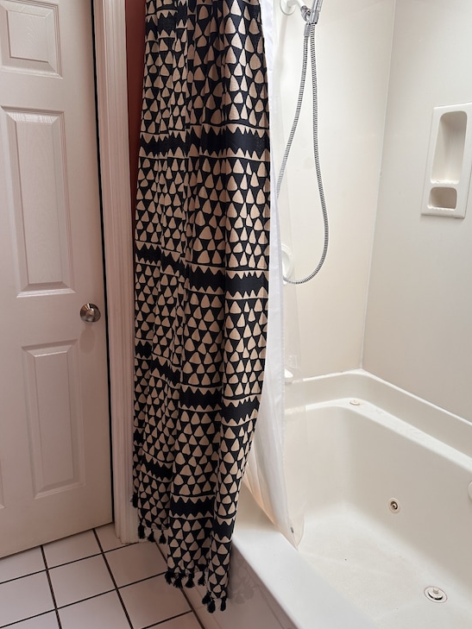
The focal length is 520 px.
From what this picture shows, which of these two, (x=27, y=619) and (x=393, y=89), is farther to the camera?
(x=393, y=89)

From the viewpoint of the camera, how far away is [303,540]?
183 centimetres

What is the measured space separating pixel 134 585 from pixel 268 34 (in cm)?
168

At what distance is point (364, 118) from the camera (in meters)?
1.95

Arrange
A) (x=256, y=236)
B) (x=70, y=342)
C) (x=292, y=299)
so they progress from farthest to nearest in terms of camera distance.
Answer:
(x=70, y=342)
(x=292, y=299)
(x=256, y=236)

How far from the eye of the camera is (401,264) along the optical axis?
196 centimetres

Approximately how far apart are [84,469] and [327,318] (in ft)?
3.56

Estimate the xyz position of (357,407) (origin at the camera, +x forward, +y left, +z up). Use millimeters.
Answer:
(2073, -484, -371)

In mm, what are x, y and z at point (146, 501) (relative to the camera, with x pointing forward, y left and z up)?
(1654, 287, -598)

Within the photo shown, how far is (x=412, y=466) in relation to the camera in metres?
1.84

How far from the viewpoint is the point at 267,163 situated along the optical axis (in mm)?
1163

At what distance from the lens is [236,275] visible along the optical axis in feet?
3.76

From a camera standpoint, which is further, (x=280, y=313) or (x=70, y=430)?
(x=70, y=430)

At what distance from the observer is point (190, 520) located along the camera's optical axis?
1.33m

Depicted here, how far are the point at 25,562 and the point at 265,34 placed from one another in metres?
1.80

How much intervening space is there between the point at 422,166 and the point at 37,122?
1272 mm

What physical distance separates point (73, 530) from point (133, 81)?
158 centimetres

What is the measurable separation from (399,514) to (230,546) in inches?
32.8

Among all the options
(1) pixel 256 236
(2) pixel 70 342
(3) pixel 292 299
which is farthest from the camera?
(2) pixel 70 342

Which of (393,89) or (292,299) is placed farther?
(393,89)

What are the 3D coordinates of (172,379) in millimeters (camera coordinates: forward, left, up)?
(1416, 174, -176)

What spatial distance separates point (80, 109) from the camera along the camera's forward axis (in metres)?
1.61

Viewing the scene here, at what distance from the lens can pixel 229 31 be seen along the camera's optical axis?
1.08 m
